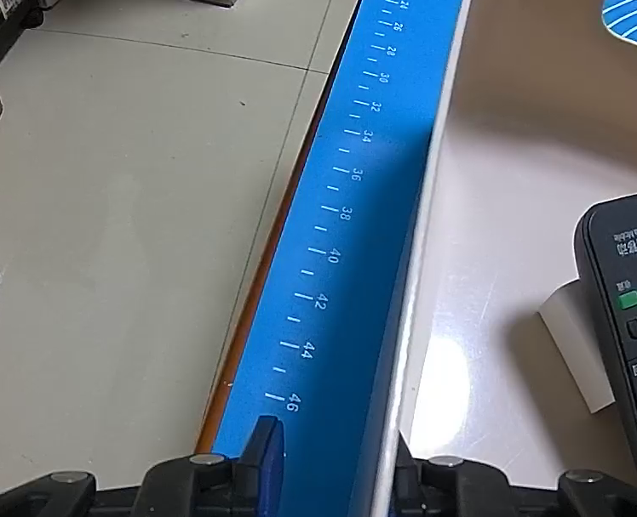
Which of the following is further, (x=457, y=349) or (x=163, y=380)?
(x=163, y=380)

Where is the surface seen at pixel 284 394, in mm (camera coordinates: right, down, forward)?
(-12, 47, 214)

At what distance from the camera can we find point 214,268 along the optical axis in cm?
75.1

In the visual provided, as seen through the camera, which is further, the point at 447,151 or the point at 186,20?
the point at 186,20

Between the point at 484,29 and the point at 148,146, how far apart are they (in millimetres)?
660

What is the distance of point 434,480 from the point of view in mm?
101

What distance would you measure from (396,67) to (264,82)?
2.068 ft

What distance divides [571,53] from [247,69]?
0.71 metres

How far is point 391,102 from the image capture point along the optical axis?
28.3 centimetres

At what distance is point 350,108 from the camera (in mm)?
278

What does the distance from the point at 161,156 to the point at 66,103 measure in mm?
182

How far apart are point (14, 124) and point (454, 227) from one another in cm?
77.8

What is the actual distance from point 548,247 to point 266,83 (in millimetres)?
704

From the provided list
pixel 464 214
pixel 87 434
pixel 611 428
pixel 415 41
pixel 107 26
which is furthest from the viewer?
pixel 107 26

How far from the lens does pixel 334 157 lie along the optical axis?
264mm

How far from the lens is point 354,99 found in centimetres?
28.2

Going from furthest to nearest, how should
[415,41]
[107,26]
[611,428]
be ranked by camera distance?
[107,26]
[415,41]
[611,428]

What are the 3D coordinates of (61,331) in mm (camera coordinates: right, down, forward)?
(-301, 83, 699)

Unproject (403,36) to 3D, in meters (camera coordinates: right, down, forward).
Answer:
(0.043, -0.113, 0.307)

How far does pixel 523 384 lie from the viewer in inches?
8.80

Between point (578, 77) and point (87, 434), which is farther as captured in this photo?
point (87, 434)

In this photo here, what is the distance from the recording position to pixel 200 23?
3.084ft

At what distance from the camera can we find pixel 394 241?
0.810 feet
